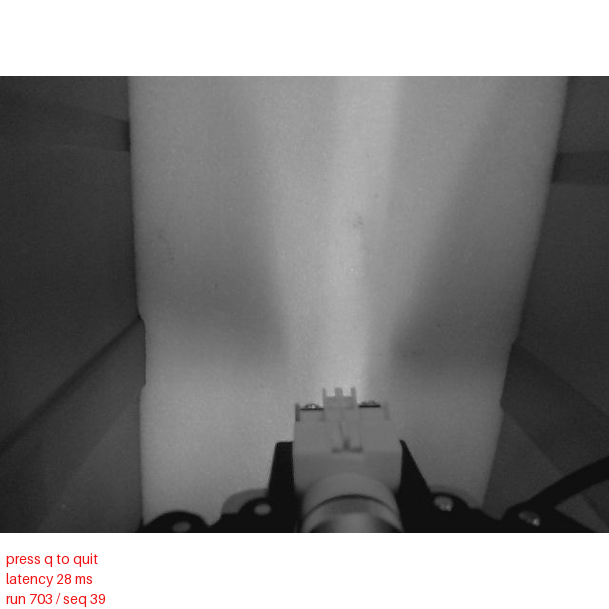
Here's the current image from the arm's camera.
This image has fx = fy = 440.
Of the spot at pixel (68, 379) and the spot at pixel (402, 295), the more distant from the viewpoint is the spot at pixel (402, 295).
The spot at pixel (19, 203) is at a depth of 12.3 cm.
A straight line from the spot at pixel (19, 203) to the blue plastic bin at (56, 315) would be 3.9 cm long.
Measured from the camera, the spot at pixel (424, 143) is 19.8 cm away.
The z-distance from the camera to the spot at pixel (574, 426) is 18.1 cm.
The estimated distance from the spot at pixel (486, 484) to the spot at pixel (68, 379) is 22.5 cm.
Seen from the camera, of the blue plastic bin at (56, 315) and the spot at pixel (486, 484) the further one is the spot at pixel (486, 484).
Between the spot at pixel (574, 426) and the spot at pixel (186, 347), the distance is 18.0 cm.
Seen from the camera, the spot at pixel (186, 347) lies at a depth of 22.5 cm.
